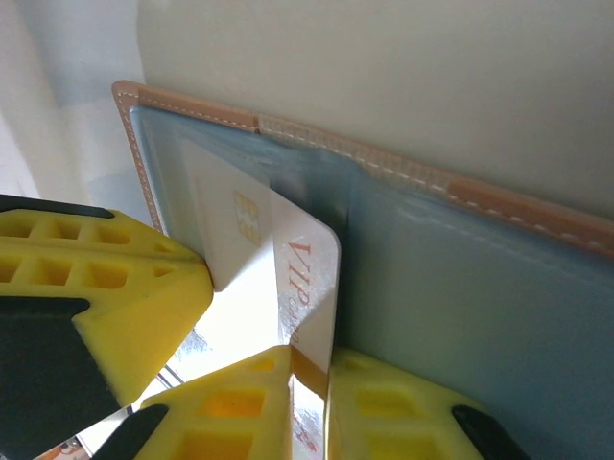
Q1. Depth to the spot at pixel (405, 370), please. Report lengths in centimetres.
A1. 8.0 cm

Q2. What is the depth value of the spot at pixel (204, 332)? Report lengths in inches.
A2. 5.7 in

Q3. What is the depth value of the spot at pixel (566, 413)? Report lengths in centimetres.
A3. 6.0 cm

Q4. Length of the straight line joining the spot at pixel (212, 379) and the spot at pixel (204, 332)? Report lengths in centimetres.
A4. 7.7 cm

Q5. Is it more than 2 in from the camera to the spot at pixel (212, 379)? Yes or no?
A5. Yes

